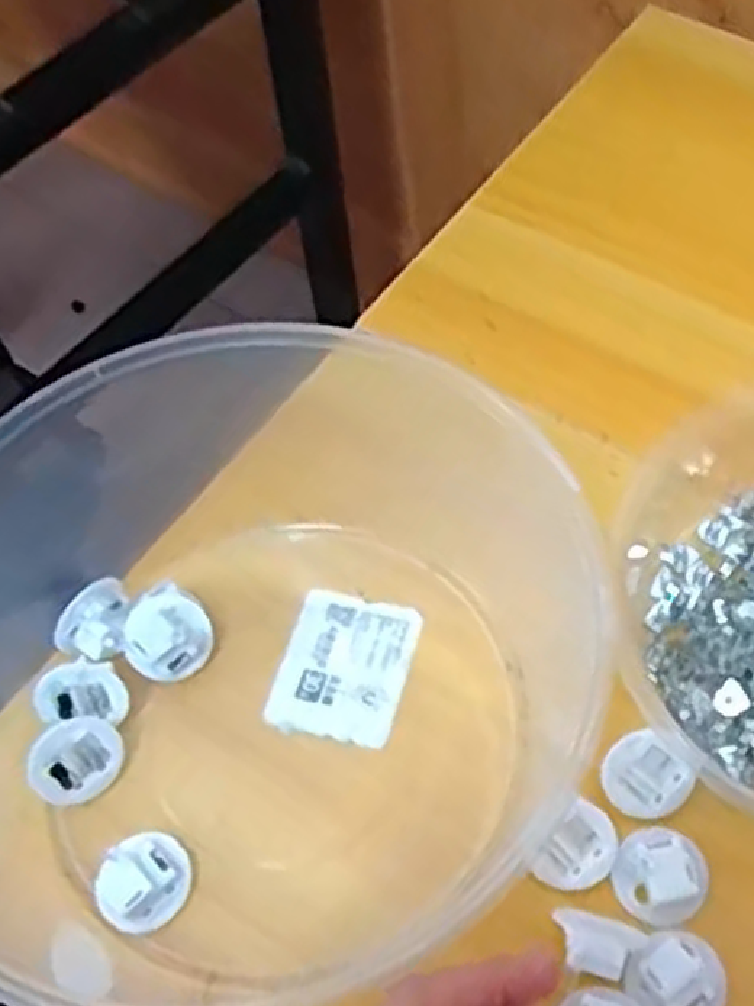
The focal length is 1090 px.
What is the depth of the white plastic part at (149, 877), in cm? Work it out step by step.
Endpoints: (143, 831), (142, 935)
Actual size ≈ 3.6 cm
Size in the image = √((143 - 142)² + (935 - 831)²) = 104 px
Distance = focal length · actual size / size in the image = 1090 · 3.6 / 104 = 37.7 cm
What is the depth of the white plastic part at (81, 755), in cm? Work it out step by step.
Endpoints: (25, 761), (125, 761)
Actual size ≈ 3.6 cm
Size in the image = 125 - 25 = 100 px
Distance = focal length · actual size / size in the image = 1090 · 3.6 / 100 = 39.2 cm
